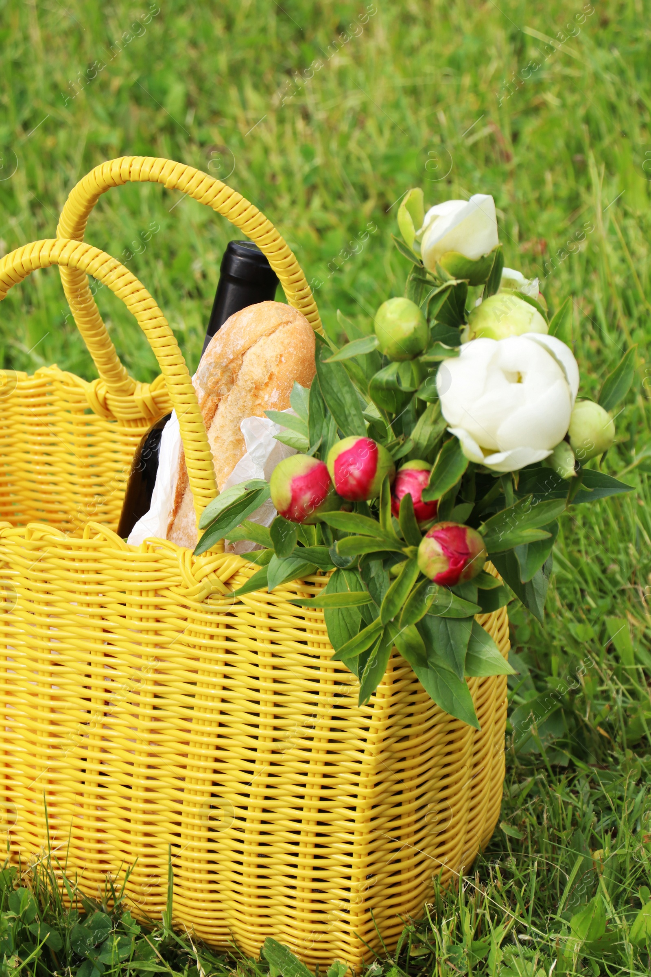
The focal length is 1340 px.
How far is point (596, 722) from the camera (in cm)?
61.8
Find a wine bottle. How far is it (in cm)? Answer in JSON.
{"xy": [228, 299], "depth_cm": 59.0}
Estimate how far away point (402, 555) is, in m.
0.45
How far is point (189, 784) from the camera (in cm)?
49.9
